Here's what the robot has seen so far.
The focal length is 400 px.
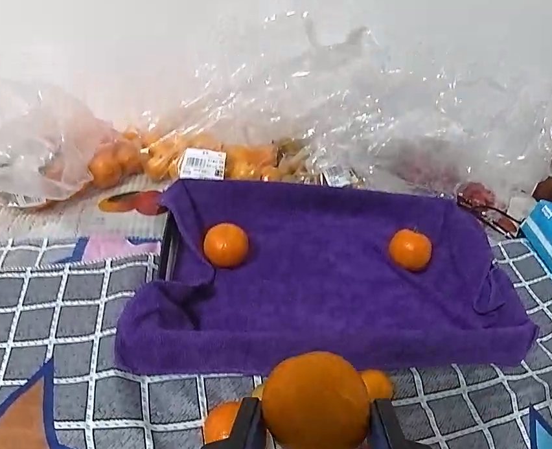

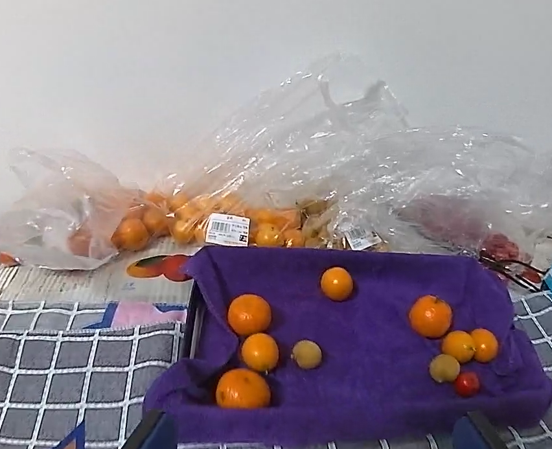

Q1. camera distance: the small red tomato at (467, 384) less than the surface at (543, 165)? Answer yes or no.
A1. Yes

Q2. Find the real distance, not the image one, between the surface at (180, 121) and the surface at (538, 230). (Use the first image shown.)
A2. 46.6 centimeters

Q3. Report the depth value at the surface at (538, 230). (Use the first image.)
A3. 44.2 centimeters

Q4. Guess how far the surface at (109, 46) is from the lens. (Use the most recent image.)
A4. 44.4 centimeters

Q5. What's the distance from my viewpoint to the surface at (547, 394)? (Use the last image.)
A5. 27.2 centimeters

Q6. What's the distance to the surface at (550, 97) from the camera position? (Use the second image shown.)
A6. 51.0 centimeters

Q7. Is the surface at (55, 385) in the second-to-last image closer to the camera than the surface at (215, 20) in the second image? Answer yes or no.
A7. Yes

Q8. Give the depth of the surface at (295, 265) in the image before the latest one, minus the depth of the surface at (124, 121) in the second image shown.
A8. -12.6 centimeters

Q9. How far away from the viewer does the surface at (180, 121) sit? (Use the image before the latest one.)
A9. 45.2 centimeters

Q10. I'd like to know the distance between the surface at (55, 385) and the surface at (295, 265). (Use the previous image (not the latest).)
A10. 23.5 centimeters

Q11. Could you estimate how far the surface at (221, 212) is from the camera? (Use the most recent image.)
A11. 48.3 centimeters

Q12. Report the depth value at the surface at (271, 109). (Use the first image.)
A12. 47.1 centimeters

